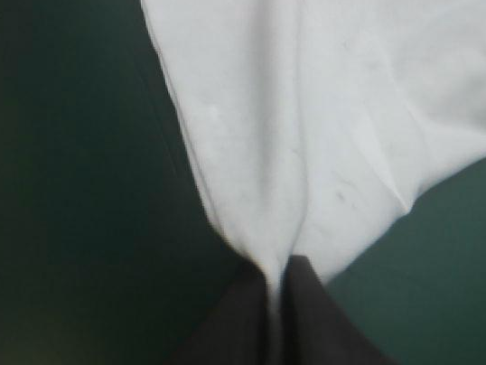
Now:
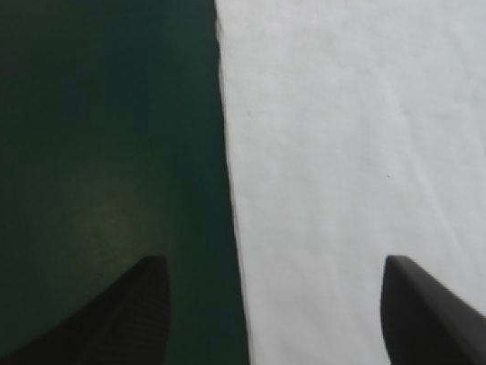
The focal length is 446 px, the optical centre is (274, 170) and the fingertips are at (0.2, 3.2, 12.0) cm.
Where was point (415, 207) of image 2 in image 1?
[322, 68]
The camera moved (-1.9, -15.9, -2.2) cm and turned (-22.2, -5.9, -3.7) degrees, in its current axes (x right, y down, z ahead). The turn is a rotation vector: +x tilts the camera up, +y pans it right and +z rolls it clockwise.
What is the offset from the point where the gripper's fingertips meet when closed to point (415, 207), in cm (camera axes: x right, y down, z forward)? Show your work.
In image 1: (322, 68)
Lens distortion: small
Without the rotation = (322, 68) rotated by (22.2, 5.9, 3.7) degrees = (398, -142)
Disparity in y = -142 − 207 = -349 px
Pixels from centre = -142 − 170 = -312 px
Depth = (focal length × move down − pixels from centre × move ahead) / disparity = (446 × (-15.9) − (-312) × (-2.2)) / (-349) = (-7091.4 − 686.4) / (-349) = -7777.8 / (-349) = 22.3 cm
Right of the camera = (x − centre x) × depth / focal length = (415 − 274) × 22.3 / 446 = 7.1 cm
Down from the camera = (y − centre y) × depth / focal length = (207 − 170) × 22.3 / 446 = 1.9 cm
Offset = (right, down, depth) − fingertips = (7.1, 1.9, 22.3) − (0.2, 3.2, 12.0) = (6.9, -1.3, 10.3) cm
Would closing now pinch that exact spot? no
